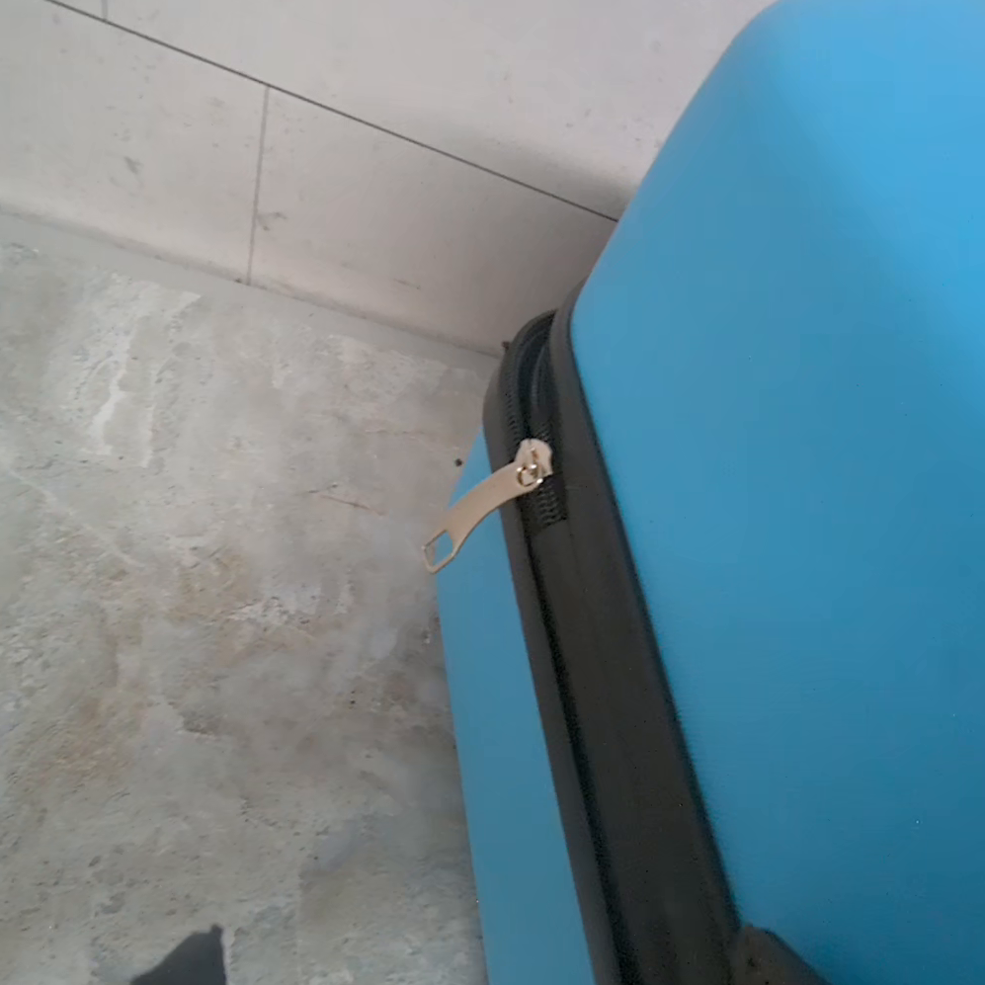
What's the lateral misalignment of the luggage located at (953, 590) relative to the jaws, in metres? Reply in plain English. With respect to the gripper tips, the lateral displacement of the luggage located at (953, 590) is 0.057 metres to the right.
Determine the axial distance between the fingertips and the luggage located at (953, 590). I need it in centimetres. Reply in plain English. Ignoring sideways offset, the luggage located at (953, 590) is ahead of the fingertips along the gripper's pointing direction by 0.8 centimetres.
